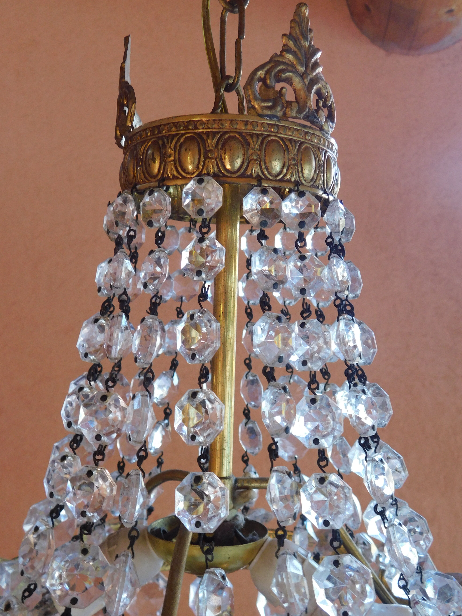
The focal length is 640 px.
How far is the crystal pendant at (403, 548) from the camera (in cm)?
23.8
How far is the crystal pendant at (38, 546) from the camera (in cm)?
23.4
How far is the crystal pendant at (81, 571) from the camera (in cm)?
20.9
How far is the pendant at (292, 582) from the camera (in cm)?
19.9
